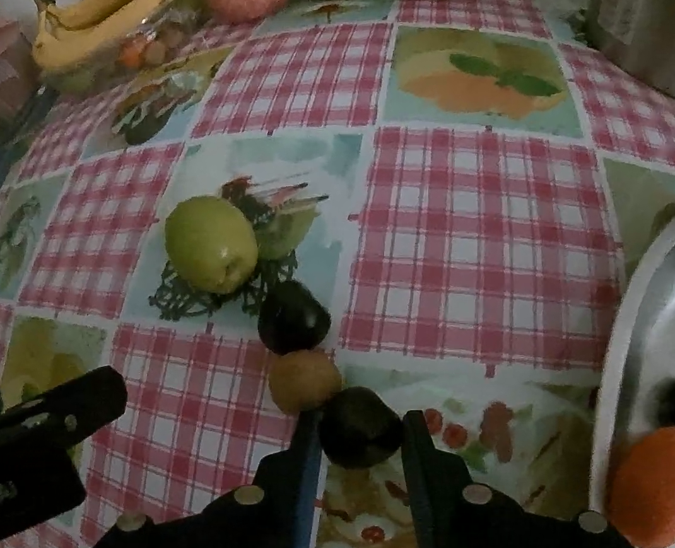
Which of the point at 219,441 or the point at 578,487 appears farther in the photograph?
the point at 219,441

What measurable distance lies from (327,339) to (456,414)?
0.06m

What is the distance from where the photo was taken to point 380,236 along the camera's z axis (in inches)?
6.67

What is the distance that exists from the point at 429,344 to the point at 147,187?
0.632 feet

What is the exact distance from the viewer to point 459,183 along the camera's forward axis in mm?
174

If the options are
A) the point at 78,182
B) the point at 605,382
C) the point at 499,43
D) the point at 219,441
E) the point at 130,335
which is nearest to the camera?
the point at 605,382

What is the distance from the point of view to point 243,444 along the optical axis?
0.14 m

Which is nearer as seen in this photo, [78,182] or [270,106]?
[270,106]

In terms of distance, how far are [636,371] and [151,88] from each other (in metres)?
0.38

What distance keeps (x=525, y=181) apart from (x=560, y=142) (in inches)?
1.54

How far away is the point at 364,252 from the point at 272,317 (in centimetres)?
5.1

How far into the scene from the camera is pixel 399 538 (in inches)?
4.52

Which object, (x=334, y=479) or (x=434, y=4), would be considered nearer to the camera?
(x=334, y=479)

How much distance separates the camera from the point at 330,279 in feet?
0.54

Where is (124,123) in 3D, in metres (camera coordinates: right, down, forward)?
(-0.171, -0.127, 0.263)

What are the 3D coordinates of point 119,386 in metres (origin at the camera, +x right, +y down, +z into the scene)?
(-0.076, 0.036, 0.114)

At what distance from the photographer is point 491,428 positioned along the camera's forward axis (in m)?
0.13

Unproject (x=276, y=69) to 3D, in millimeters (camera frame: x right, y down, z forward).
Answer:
(-43, -145, 242)

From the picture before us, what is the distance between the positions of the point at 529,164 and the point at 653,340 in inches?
4.05

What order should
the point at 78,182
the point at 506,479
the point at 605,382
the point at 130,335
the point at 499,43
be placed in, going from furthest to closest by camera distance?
1. the point at 78,182
2. the point at 499,43
3. the point at 130,335
4. the point at 506,479
5. the point at 605,382

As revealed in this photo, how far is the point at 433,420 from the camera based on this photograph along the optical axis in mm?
131

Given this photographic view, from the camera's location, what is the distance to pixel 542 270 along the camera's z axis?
0.15 metres

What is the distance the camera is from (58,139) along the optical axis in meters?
0.29
